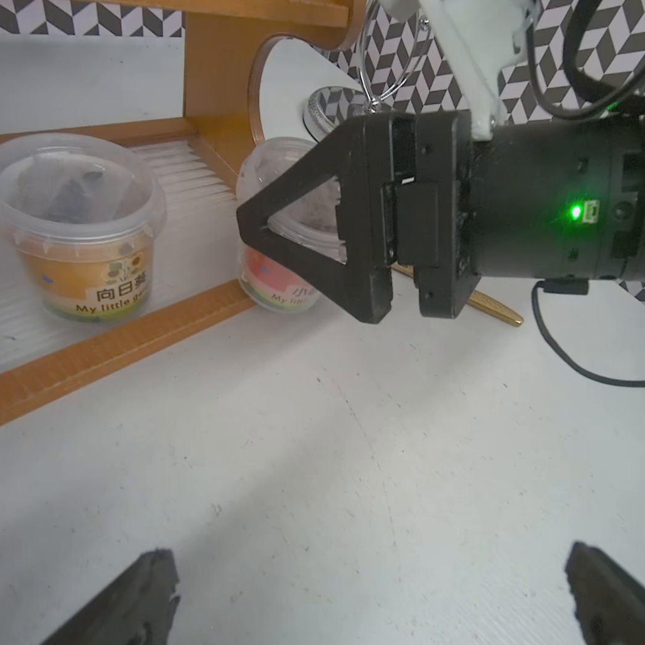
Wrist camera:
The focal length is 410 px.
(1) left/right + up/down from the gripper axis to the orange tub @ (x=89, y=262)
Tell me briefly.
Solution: Just 11.8 centimeters to the left and 2.9 centimeters up.
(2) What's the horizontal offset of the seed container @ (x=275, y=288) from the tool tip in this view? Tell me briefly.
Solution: Should be 4.6 centimeters to the left.
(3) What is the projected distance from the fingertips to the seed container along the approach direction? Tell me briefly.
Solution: The seed container is 17.3 centimeters ahead.
